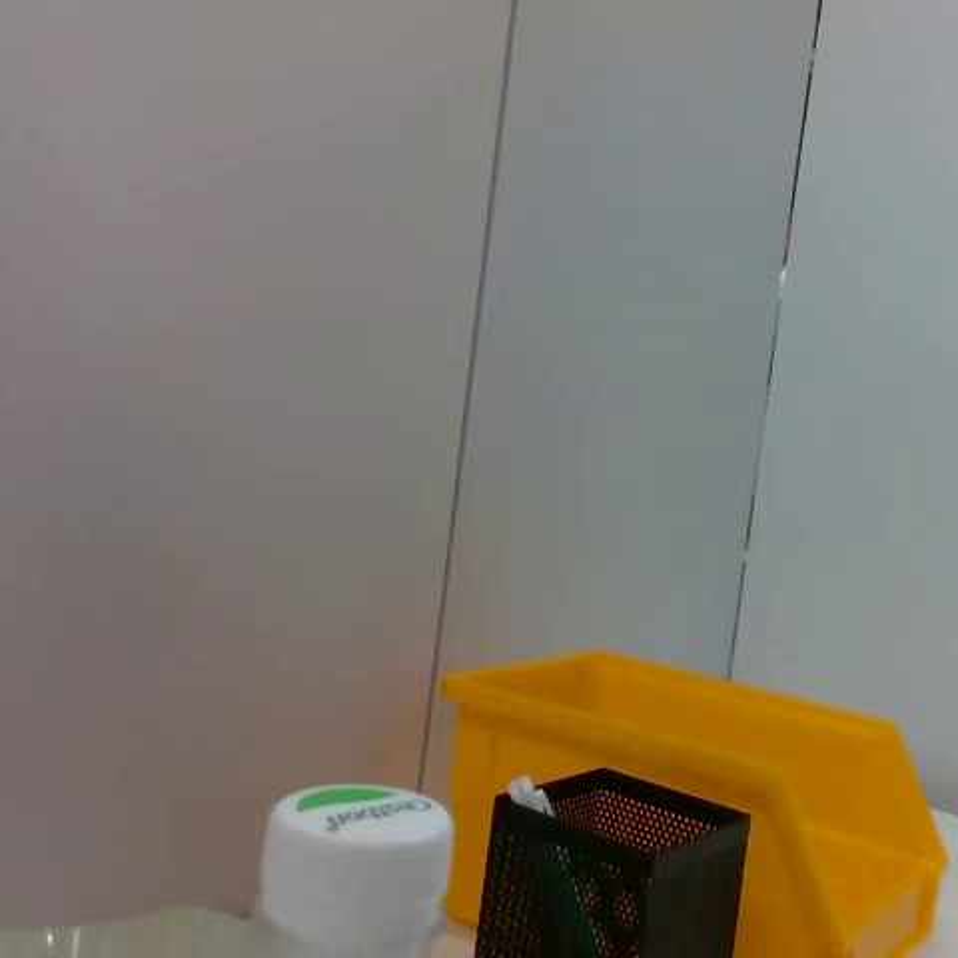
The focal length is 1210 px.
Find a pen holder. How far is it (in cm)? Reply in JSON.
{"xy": [631, 873], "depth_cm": 41.3}
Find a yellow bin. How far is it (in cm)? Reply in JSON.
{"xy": [845, 867], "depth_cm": 60.9}
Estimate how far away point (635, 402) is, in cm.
82.6
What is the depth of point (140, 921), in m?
0.429
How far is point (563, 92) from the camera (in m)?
0.703
